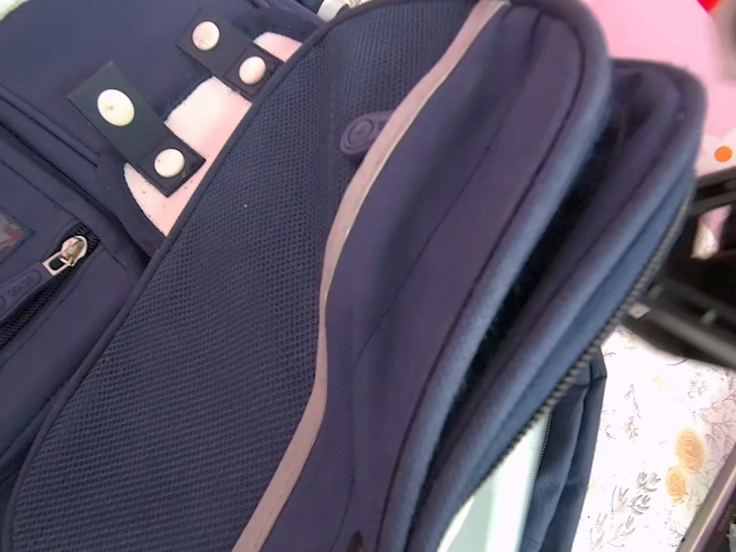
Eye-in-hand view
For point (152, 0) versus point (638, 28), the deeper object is point (638, 28).
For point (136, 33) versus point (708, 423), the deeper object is point (708, 423).
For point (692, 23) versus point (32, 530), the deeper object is point (692, 23).
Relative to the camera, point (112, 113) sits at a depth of 0.213 m.
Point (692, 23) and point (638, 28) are 0.060 m apart.
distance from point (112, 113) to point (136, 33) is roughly 0.055 m
